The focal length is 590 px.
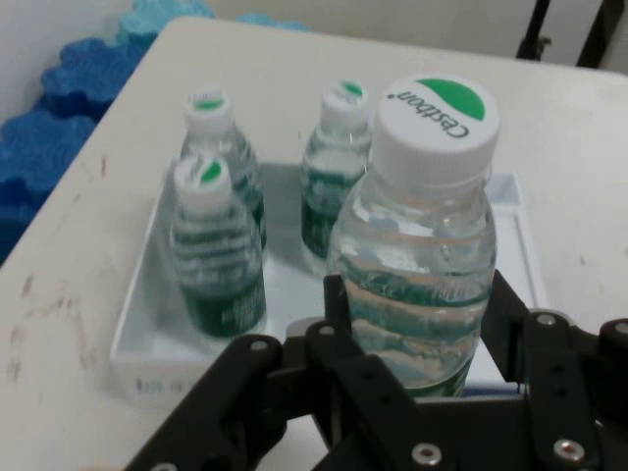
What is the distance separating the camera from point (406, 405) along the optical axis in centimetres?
10.5

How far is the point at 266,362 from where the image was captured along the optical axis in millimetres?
135

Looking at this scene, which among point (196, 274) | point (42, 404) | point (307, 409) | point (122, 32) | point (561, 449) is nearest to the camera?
point (561, 449)

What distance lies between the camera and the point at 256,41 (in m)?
0.77

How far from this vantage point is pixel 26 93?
2.488 ft

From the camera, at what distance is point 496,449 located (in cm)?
10.4

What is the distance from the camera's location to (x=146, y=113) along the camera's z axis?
67.1 cm

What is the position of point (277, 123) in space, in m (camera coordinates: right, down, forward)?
(-0.042, -0.126, 0.669)

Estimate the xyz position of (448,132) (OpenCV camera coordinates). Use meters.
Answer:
(0.033, -0.025, 0.146)

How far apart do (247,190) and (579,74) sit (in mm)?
509

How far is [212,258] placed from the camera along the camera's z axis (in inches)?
14.83

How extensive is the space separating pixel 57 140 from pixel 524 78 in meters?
0.55

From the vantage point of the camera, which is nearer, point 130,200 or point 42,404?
point 42,404

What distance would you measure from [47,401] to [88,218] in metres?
0.18

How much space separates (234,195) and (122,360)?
0.13 meters

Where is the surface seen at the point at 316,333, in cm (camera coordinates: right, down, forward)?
(0.0, 2.4, 14.5)

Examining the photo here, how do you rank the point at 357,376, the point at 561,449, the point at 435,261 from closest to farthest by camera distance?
1. the point at 561,449
2. the point at 357,376
3. the point at 435,261

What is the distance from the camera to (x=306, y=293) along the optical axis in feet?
1.69

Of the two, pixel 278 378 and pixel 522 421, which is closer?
pixel 522 421

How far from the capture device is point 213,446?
0.10 metres

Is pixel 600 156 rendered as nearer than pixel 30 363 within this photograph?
No

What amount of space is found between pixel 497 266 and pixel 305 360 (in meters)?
0.34

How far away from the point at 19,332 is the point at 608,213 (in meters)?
0.55
